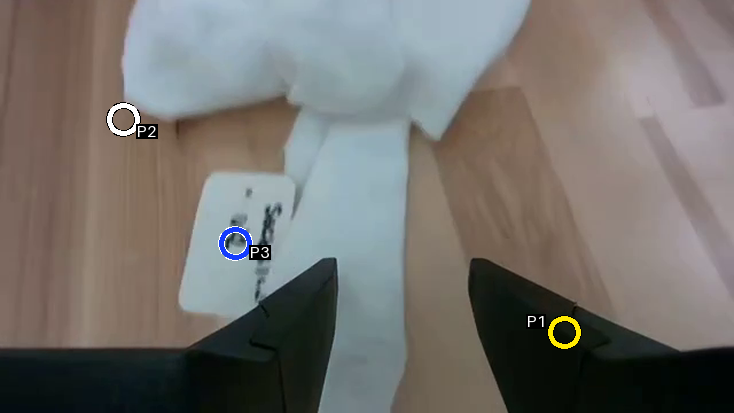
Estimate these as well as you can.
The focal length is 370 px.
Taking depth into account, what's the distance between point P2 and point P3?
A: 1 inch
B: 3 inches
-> B
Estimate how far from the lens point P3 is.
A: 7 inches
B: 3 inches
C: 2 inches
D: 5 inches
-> D
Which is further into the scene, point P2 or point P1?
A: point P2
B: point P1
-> A
